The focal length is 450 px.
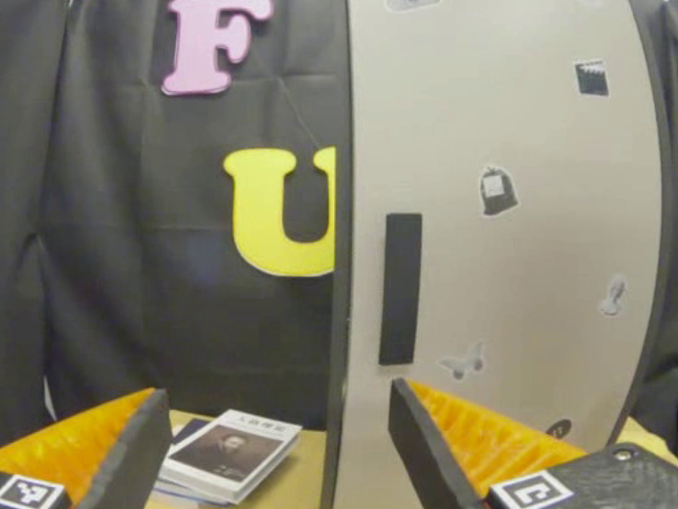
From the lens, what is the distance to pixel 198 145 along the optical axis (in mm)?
1010

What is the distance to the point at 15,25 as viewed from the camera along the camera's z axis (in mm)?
822

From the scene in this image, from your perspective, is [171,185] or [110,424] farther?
[171,185]

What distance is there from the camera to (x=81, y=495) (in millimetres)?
76

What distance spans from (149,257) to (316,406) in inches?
23.55

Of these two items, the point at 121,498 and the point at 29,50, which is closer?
the point at 121,498

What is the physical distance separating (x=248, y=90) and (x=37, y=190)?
2.172 feet

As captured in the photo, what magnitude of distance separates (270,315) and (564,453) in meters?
0.961

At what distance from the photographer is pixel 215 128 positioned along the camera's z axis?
1.009 metres

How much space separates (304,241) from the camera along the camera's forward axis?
1.013 meters

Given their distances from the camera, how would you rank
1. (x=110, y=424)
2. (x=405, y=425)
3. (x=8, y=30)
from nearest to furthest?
1. (x=110, y=424)
2. (x=405, y=425)
3. (x=8, y=30)

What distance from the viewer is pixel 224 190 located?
1013 mm

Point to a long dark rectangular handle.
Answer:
(399, 286)

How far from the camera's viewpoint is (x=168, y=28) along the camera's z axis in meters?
0.990

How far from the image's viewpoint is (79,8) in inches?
38.43

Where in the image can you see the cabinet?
[494,231]

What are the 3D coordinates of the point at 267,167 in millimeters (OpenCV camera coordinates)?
(-168, -233, 1007)

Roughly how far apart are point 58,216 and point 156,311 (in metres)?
0.399

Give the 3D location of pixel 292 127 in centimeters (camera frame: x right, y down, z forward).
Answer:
(-10.8, -34.4, 100.4)
